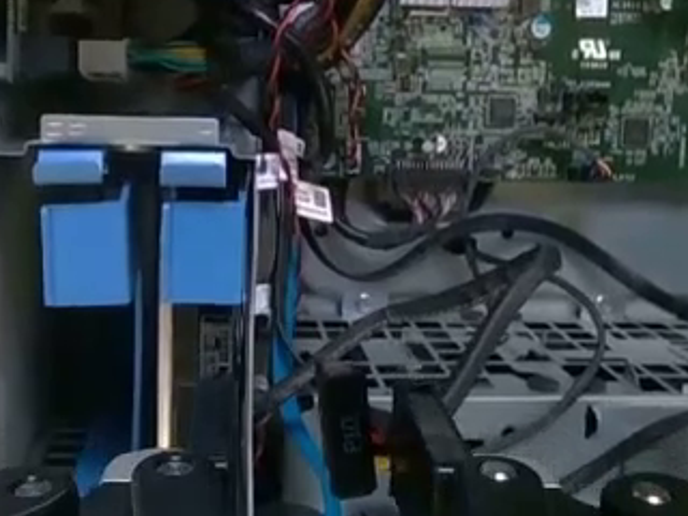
Sliding the motherboard at pixel (529, 37) straight sideways out of the frame, which way is the shorter trip, right or left? Answer: right
Is the part of the motherboard at pixel (529, 37) lost if only the right half of the frame is kept? Answer: no
